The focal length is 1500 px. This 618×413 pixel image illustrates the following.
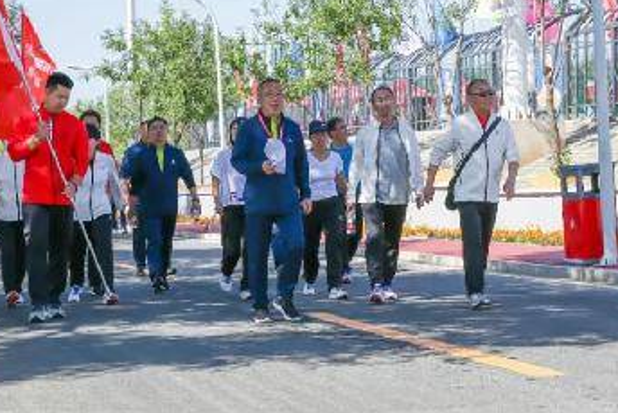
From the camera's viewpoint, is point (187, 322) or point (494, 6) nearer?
point (187, 322)

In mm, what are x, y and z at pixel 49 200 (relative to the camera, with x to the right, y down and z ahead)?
(-2077, -51, 12040)

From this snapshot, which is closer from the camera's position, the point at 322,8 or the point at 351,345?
the point at 351,345

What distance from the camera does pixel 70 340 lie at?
10.8 m

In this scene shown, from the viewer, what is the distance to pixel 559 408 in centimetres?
698

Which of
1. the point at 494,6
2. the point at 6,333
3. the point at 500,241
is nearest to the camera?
the point at 6,333

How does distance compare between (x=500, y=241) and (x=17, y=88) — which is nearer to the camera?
(x=17, y=88)

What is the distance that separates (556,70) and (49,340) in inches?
1318

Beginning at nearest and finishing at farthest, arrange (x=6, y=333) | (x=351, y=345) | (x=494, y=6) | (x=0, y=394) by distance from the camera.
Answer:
1. (x=0, y=394)
2. (x=351, y=345)
3. (x=6, y=333)
4. (x=494, y=6)

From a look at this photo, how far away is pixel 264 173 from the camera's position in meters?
11.2

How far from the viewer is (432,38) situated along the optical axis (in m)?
37.1

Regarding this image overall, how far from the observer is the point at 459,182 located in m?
12.0

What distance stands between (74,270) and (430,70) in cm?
3672

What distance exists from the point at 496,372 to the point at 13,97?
5.80 metres

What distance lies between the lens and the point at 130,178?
640 inches

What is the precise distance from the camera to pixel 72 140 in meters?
12.2

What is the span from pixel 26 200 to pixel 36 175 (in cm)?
22

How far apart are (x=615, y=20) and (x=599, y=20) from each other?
75.8ft

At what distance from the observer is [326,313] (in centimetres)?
1224

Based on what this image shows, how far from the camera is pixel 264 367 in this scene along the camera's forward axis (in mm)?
8835

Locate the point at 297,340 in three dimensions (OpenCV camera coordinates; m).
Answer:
(-0.08, 0.91, 10.24)

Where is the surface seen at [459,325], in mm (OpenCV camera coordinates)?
(1087, 865, 10867)

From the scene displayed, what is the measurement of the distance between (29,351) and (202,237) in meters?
23.9
